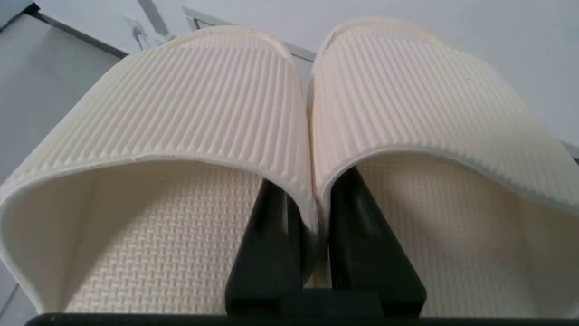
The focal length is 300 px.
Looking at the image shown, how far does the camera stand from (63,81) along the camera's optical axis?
146.7 centimetres

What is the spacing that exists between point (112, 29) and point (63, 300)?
1464 millimetres

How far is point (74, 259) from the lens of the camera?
119 millimetres

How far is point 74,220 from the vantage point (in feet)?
0.391

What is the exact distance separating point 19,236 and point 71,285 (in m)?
0.029

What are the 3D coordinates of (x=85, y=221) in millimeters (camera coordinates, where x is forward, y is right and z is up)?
(124, -85, -25)

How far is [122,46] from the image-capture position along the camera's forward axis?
53.26 inches

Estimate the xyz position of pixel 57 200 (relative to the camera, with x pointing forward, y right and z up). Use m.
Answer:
(0.108, -0.085, -0.014)

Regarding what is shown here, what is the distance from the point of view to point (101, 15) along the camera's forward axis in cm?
121.1

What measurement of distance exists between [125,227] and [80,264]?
21 millimetres

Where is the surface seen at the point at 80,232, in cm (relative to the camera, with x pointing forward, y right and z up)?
(12.2, -8.6, -2.9)

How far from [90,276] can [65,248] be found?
0.015 metres

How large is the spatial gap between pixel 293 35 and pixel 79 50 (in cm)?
141.3

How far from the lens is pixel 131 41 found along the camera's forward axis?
1.250m

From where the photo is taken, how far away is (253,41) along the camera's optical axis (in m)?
0.167

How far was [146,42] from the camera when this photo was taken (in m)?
1.178

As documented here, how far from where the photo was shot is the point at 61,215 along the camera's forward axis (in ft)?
0.370

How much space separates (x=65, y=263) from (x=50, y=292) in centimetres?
1.2
